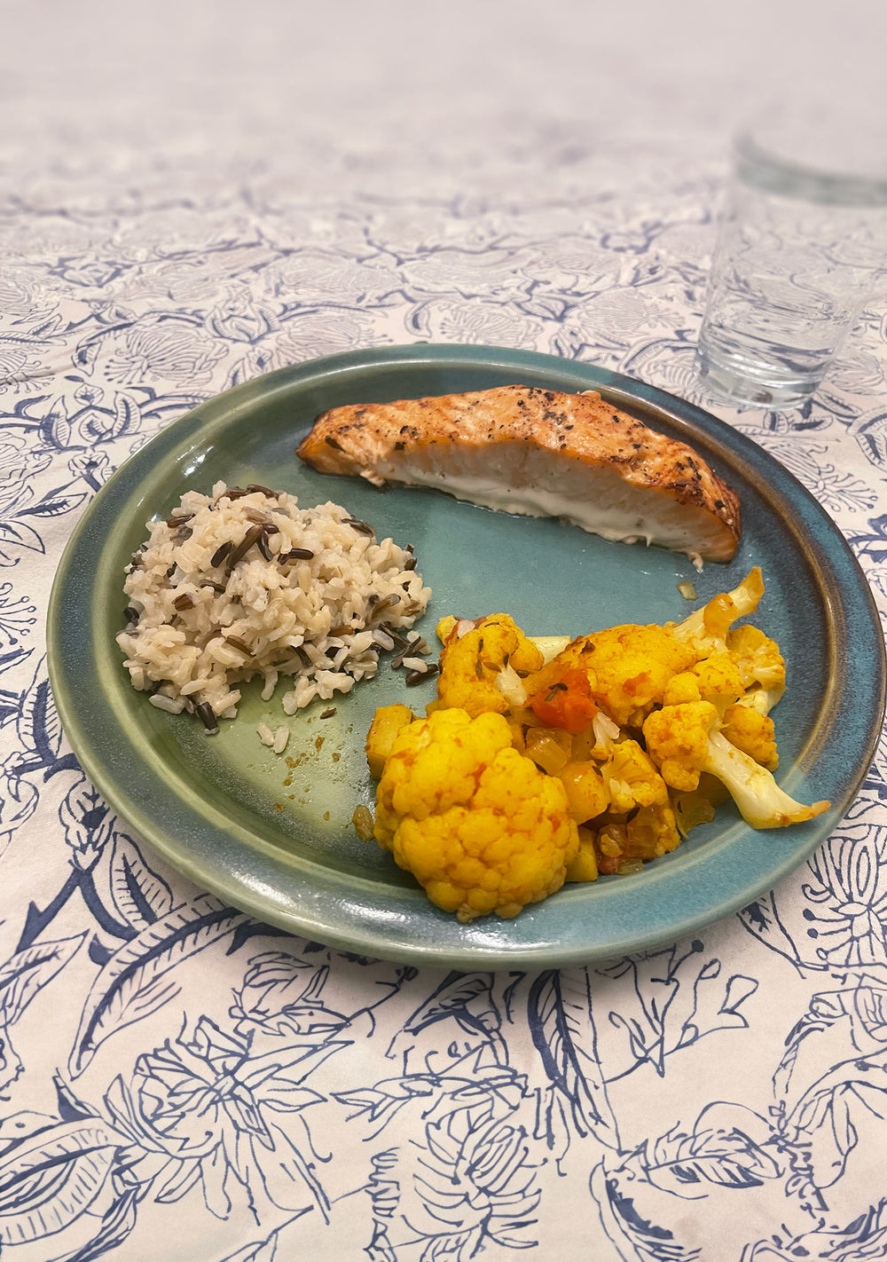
To fit around the salmon fillet, the fingers should spread 4.6 cm.
The salmon fillet sits 40.1 cm from the camera.
The yellow cauliflower floret @ [474, 816] measures 5.7 cm across.
A ruler laid along the salmon fillet would read about 16.1 cm.
For the wild rice mix, the width is 9.8 cm.
Lengthwise, the turmeric cauliflower @ [578, 751] comes in at around 12.1 cm.
The distance from the camera to the wild rice mix is 33.8 cm.
